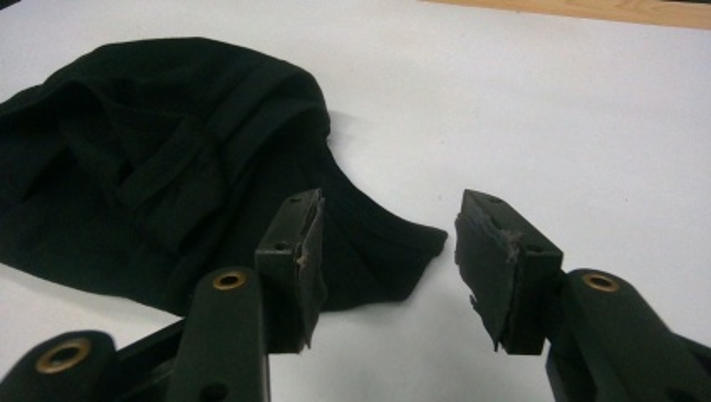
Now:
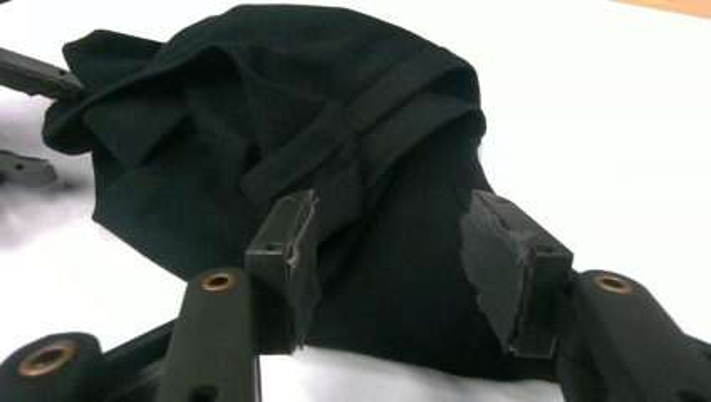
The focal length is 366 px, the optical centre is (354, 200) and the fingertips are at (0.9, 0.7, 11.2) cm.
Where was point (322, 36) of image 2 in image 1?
[177, 63]
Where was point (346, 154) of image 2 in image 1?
[205, 157]
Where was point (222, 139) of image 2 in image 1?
[97, 162]
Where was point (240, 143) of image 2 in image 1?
[113, 162]
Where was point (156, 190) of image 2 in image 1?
[44, 217]
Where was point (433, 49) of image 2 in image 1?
[272, 62]
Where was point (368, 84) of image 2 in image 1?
[221, 98]
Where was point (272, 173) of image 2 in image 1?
[142, 182]
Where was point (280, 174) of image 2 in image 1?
[150, 182]
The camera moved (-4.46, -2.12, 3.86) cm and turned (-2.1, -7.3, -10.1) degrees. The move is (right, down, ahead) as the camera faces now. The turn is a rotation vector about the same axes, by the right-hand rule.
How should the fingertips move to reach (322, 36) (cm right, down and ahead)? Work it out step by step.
Match in image 1: (177, 63)
Lens distortion: small
Without the rotation = (177, 63) rotated by (2.1, 7.3, 10.1) degrees = (255, 30)
Shift in x = 255 - 322 = -67 px
Pixels from centre = 255 - 354 = -99 px
Depth = (focal length * move right - pixels from centre * move ahead) / shift = (366 * (-4.46) - (-99) * 3.86) / (-67) = (-1632.36 - (-382.14)) / (-67) = -1250.22 / (-67) = 18.7 cm
Right of the camera = (x - centre x) * depth / focal length = (322 - 354) * 18.7 / 366 = -1.6 cm
Down from the camera = (y - centre y) * depth / focal length = (36 - 200) * 18.7 / 366 = -8.4 cm
From the fingertips = (right, down, depth) - fingertips = (-1.6, -8.4, 18.7) - (0.9, 0.7, 11.2) = (-2.5, -9.1, 7.5) cm
Between the fingers? no
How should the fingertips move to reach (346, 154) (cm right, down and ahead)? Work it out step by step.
Match in image 1: (205, 157)
Lens distortion: small
Without the rotation = (205, 157) rotated by (2.1, 7.3, 10.1) degrees = (266, 125)
Shift in x = 266 - 346 = -80 px
Pixels from centre = 266 - 354 = -88 px
Depth = (focal length * move right - pixels from centre * move ahead) / shift = (366 * (-4.46) - (-88) * 3.86) / (-80) = (-1632.36 - (-339.68)) / (-80) = -1292.68 / (-80) = 16.2 cm
Right of the camera = (x - centre x) * depth / focal length = (346 - 354) * 16.2 / 366 = -0.4 cm
Down from the camera = (y - centre y) * depth / focal length = (154 - 200) * 16.2 / 366 = -2.0 cm
From the fingertips = (right, down, depth) - fingertips = (-0.4, -2.0, 16.2) - (0.9, 0.7, 11.2) = (-1.3, -2.7, 5.0) cm
Between the fingers? no
